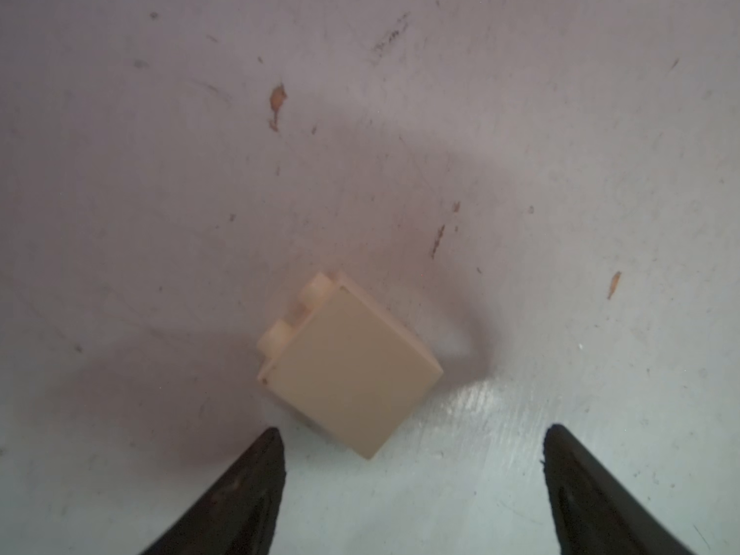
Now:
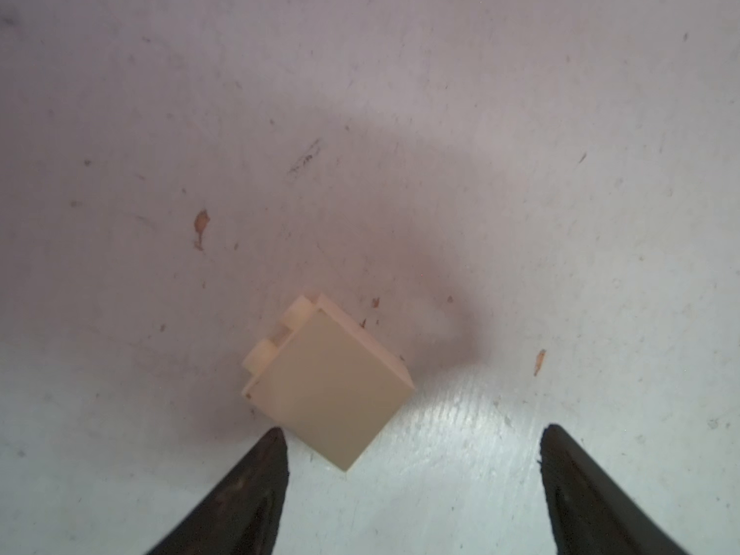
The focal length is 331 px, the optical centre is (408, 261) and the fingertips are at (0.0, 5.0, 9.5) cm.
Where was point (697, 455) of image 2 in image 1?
out of view
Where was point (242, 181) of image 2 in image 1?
[323, 54]
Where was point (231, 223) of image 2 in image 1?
[309, 103]
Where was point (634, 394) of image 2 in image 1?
[702, 325]
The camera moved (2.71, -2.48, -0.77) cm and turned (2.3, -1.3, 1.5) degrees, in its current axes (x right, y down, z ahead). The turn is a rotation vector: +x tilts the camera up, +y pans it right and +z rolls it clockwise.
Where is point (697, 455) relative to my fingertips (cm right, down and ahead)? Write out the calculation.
Same point in image 1: out of view, so can't triangulate
Depth ~ 14.5 cm
Right of the camera ~ 12.7 cm
Down from the camera ~ 8.0 cm
From the fingertips = (right, down, depth) - fingertips = (12.7, 8.0, 14.5) - (0.0, 5.0, 9.5) = (12.7, 3.0, 5.0) cm
Between the fingers? no
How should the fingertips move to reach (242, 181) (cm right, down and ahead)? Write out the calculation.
Same point in image 1: (323, 54)
Lens distortion: small
With the camera's turn undone = (323, 54) rotated by (-2.3, 1.3, -1.5) degrees = (328, 75)
Shift in y = 75 - 181 = -106 px
Pixels from centre = 75 - 261 = -186 px
Depth = (focal length * move down - pixels from centre * move ahead) / shift = (331 * (-2.48) - (-186) * (-0.77)) / (-106) = (-820.88 - 143.22) / (-106) = -964.1 / (-106) = 9.1 cm
Right of the camera = (x - centre x) * depth / focal length = (242 - 408) * 9.1 / 331 = -4.6 cm
Down from the camera = (y - centre y) * depth / focal length = (181 - 261) * 9.1 / 331 = -2.2 cm
From the fingertips = (right, down, depth) - fingertips = (-4.6, -2.2, 9.1) - (0.0, 5.0, 9.5) = (-4.6, -7.2, -0.4) cm
Between the fingers? no
